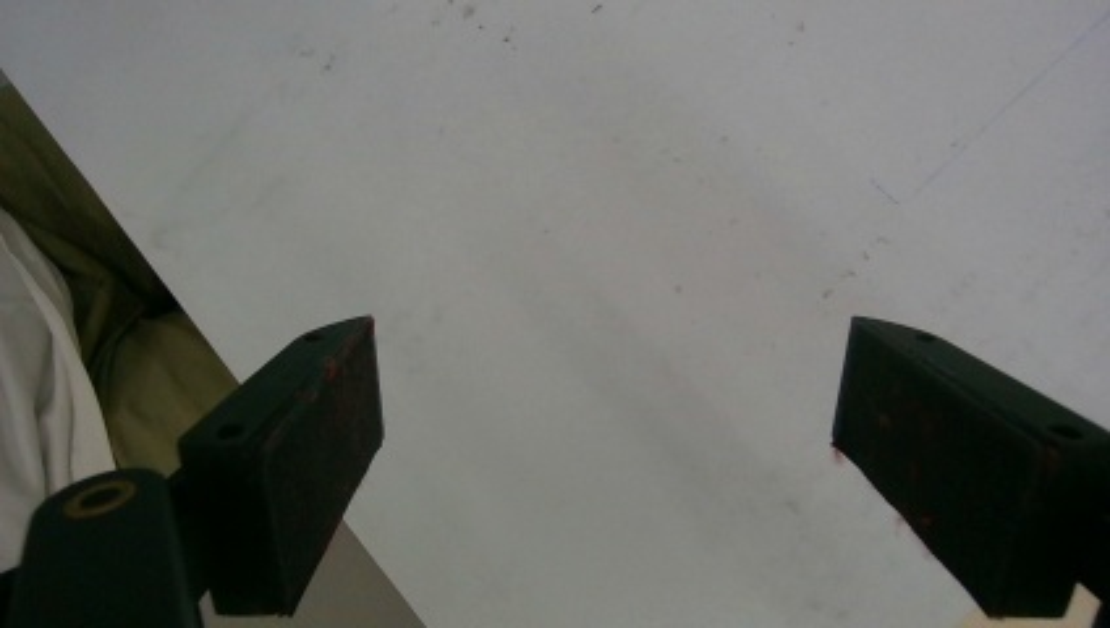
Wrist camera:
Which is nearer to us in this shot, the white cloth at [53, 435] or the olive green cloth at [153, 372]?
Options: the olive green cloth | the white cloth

the white cloth

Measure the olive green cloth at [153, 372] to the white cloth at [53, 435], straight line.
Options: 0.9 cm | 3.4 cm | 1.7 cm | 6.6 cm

6.6 cm

